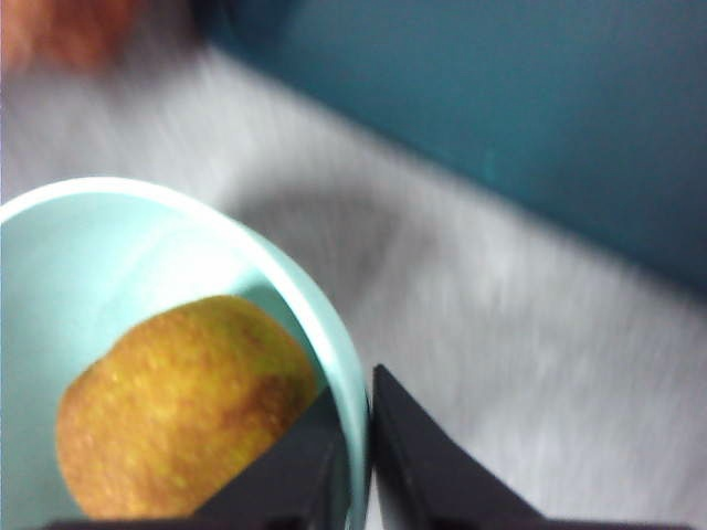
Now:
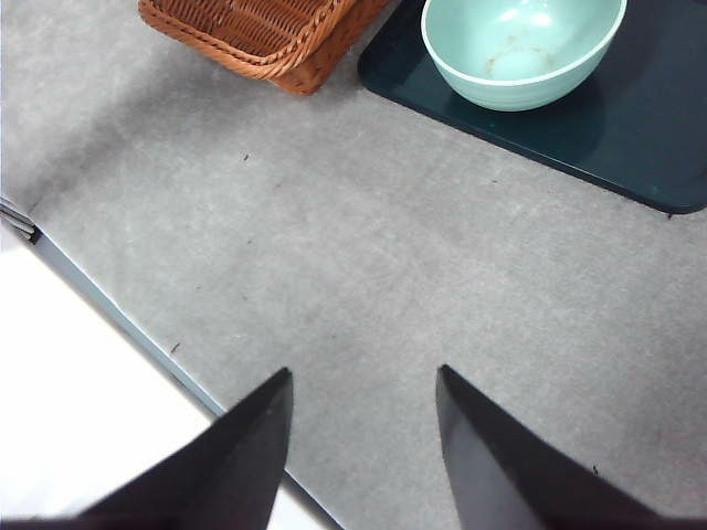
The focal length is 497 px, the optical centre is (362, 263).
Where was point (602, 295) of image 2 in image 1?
out of view
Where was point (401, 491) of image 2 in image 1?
out of view
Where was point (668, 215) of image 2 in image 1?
out of view
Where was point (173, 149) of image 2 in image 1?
out of view
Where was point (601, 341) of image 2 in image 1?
out of view
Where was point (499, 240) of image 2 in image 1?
[522, 427]
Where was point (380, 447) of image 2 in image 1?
out of view
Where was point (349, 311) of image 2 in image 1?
out of view
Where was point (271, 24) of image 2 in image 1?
out of view
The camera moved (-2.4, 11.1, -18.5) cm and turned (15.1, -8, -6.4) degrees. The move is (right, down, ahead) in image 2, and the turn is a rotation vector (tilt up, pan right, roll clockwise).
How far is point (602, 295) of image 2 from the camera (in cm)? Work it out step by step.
Same point in image 1: out of view, so can't triangulate
Depth ≈ 28.6 cm
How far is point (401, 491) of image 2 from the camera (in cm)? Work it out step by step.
Same point in image 1: out of view, so can't triangulate
Depth ≈ 27.7 cm
